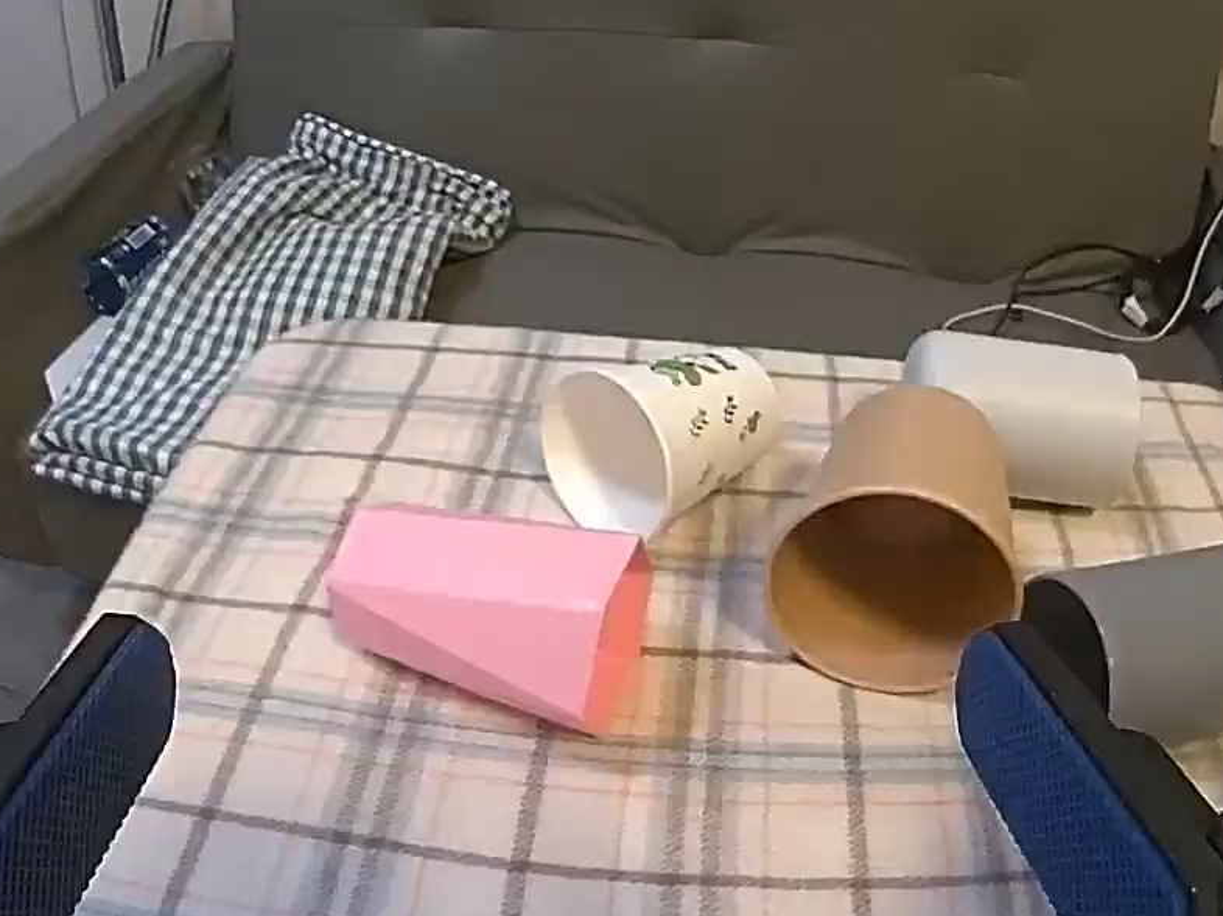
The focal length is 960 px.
### If you faced the camera, which of your ears, left or right, would be nearer to the brown cup at (895, 555)?
left

### Which word wrongly describes where the white cup at (637, 444) is relative to the brown cup at (895, 555), left or right?
right

